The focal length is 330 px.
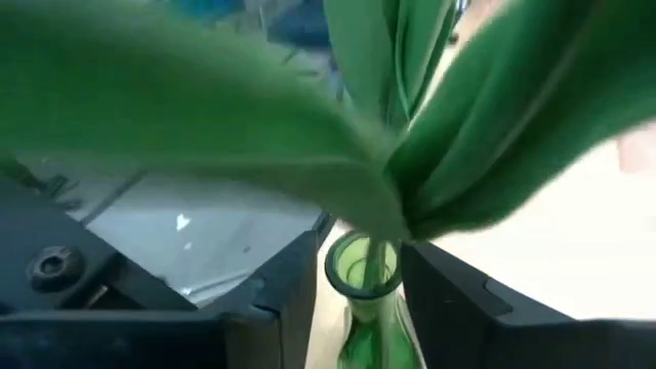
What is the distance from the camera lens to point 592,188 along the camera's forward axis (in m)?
0.306

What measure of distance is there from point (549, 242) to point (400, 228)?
0.249 metres

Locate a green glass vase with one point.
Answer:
(365, 297)

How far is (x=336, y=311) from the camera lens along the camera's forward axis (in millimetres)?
271

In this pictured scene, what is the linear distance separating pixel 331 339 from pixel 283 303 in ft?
0.717

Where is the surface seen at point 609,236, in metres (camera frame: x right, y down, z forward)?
(0.231, 0.041, 0.270)

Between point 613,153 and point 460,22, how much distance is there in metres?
0.406

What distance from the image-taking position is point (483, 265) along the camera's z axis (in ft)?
0.897

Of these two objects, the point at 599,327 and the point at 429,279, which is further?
the point at 429,279

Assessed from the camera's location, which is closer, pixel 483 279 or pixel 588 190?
pixel 483 279

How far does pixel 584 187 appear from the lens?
309 mm

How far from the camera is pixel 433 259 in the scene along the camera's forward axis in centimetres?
8.3

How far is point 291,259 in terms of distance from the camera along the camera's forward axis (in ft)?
0.266

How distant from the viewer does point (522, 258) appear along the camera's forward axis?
271 millimetres

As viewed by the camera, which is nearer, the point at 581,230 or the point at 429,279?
the point at 429,279

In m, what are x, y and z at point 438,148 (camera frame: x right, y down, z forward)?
(0.026, -0.009, 0.080)

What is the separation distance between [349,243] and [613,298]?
0.220 metres

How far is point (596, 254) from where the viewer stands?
10.32 inches
